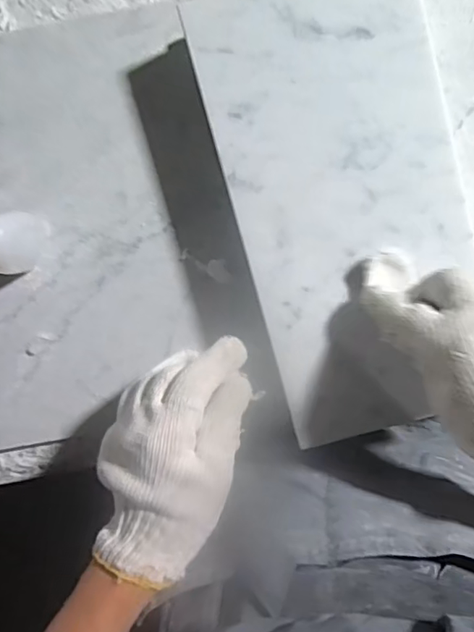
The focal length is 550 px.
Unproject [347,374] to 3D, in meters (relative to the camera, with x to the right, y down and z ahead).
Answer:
(0.077, 0.041, 0.371)

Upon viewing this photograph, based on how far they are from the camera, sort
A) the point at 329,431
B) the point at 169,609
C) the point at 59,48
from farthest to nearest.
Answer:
the point at 59,48
the point at 329,431
the point at 169,609

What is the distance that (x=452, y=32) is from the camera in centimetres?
39.4

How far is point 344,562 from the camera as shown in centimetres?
30.6

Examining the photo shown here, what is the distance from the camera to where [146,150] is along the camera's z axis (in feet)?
1.399

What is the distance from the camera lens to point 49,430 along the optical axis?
0.455 m

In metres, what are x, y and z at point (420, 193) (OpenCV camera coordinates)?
(0.123, -0.081, 0.357)

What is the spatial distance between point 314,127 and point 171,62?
0.428 ft

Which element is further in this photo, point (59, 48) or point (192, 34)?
point (59, 48)

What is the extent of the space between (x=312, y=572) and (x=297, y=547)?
0.017 m

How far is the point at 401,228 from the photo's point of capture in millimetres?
358

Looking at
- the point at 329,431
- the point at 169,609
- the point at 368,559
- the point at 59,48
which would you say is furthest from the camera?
the point at 59,48

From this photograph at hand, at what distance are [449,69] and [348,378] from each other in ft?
0.788

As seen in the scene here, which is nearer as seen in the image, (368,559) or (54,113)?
(368,559)

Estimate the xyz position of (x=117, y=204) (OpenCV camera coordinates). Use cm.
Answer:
(-8.8, -8.4, 43.3)

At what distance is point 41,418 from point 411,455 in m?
0.296

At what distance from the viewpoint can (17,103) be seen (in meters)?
0.433

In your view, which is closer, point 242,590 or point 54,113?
point 242,590

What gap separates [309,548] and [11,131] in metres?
0.364

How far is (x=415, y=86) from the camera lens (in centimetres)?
35.1

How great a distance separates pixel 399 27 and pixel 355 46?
0.100 ft

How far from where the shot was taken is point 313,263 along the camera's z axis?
1.206 ft

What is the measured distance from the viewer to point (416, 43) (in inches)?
13.75
